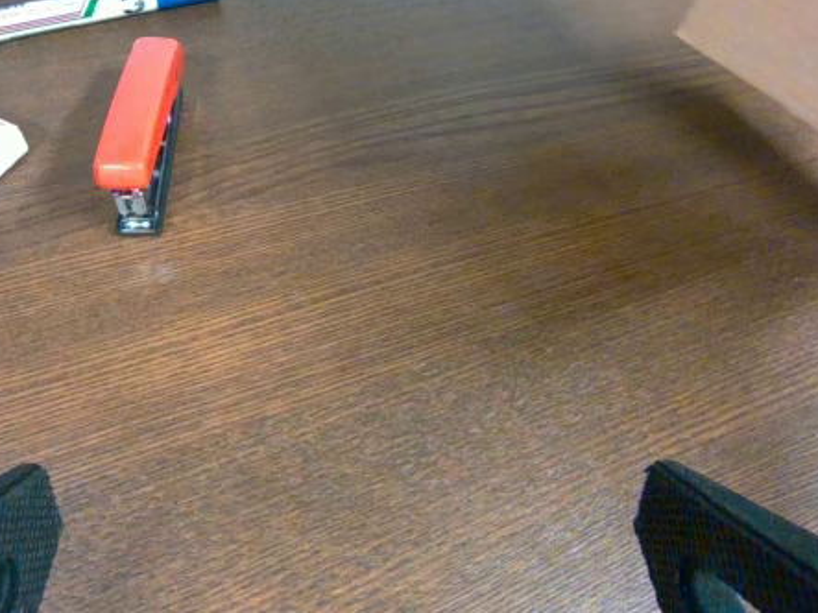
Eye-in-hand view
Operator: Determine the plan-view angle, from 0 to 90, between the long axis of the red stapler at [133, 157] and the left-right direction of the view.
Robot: 85°.
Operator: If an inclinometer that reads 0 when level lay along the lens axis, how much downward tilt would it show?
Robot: 56°.
